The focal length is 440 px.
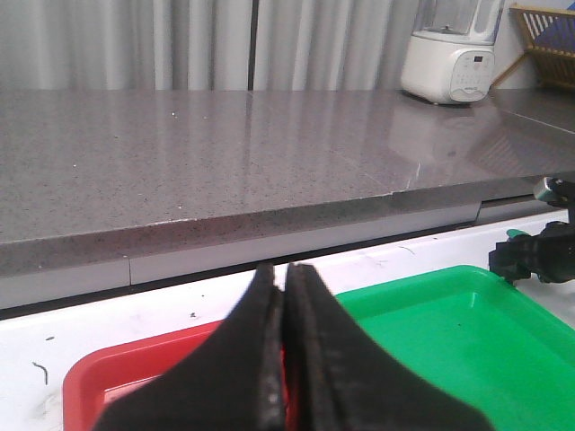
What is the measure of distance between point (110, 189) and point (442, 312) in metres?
0.451

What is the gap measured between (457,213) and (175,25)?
2.577 ft

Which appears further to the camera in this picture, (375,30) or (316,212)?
(375,30)

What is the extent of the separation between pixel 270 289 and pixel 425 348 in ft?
1.444

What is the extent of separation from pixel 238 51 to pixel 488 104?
0.731 metres

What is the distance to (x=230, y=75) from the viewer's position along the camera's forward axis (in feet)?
3.852

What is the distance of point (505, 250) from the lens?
570 millimetres

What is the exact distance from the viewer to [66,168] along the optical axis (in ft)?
2.052

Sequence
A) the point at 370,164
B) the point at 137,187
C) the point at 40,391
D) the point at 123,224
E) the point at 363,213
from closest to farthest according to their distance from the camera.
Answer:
the point at 40,391 < the point at 123,224 < the point at 137,187 < the point at 363,213 < the point at 370,164

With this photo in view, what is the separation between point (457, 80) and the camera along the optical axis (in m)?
1.177

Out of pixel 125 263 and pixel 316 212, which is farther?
pixel 316 212

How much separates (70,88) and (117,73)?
0.110 metres

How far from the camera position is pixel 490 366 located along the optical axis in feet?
1.556

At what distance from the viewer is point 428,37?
1.241 metres

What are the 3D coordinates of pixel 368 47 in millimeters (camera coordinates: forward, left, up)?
(1352, -246, 454)

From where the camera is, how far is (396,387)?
66 mm

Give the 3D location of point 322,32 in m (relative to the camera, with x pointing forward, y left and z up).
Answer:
(1.261, -0.099, 0.464)

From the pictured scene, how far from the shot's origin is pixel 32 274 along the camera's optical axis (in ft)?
1.588

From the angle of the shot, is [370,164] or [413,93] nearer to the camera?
[370,164]

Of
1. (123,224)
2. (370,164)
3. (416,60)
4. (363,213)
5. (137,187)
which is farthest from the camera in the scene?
(416,60)

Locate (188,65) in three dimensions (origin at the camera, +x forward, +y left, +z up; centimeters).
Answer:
(112.6, 25.5, 33.0)

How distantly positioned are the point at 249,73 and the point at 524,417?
40.26 inches

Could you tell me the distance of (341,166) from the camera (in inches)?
28.75
